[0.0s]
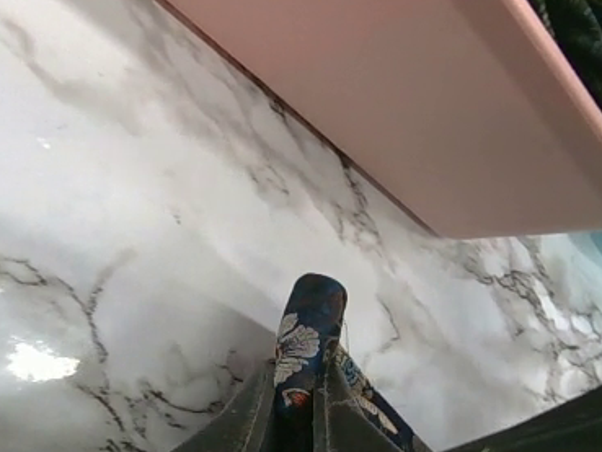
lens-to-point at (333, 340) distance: 0.14 m
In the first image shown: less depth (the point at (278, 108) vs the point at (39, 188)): the point at (39, 188)
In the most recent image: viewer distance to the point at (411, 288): 0.23 m
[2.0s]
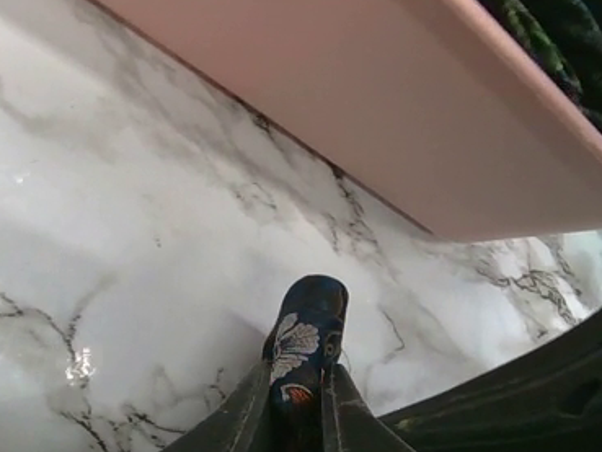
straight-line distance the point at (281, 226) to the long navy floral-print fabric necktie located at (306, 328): 0.06 m
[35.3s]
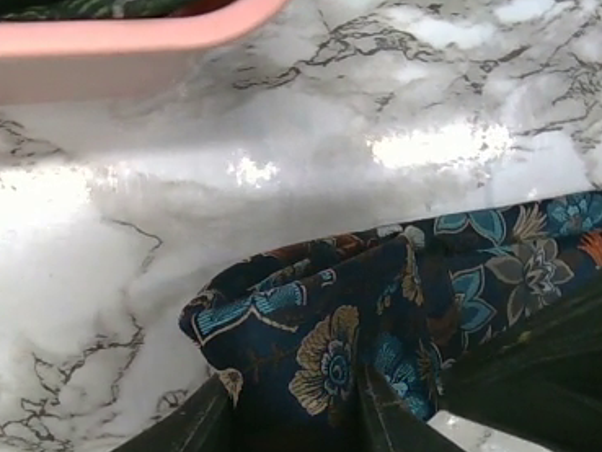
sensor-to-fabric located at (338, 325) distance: 0.13 m
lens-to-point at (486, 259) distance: 0.20 m
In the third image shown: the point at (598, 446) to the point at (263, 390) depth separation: 0.03 m
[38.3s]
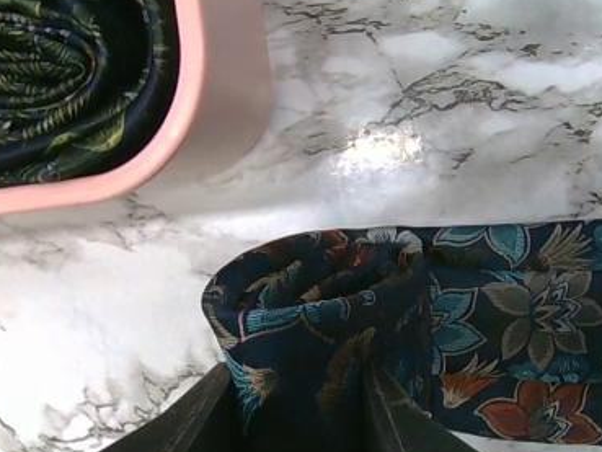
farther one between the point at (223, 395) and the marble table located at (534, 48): the marble table located at (534, 48)
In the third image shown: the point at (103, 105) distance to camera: 0.19 m
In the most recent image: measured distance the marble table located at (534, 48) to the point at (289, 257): 0.09 m
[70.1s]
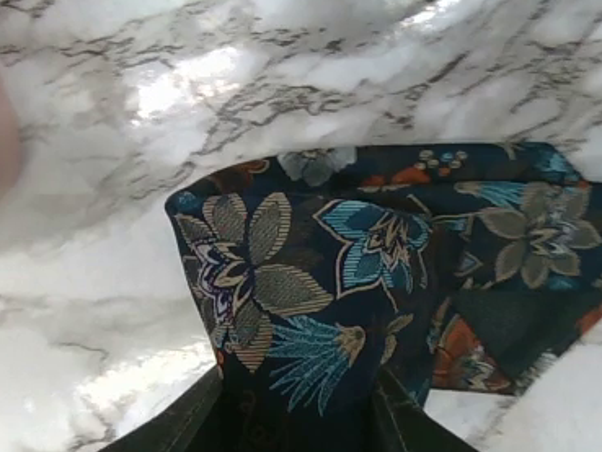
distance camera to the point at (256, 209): 0.11 m
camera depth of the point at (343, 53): 0.19 m
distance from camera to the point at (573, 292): 0.18 m
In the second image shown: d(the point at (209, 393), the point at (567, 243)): 0.19 m
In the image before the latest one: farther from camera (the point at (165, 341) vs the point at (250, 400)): the point at (165, 341)
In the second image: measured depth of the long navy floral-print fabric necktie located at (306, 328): 0.13 m
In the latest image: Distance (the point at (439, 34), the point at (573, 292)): 0.08 m
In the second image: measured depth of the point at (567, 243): 0.29 m
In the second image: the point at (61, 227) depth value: 0.16 m
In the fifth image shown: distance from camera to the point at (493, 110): 0.19 m
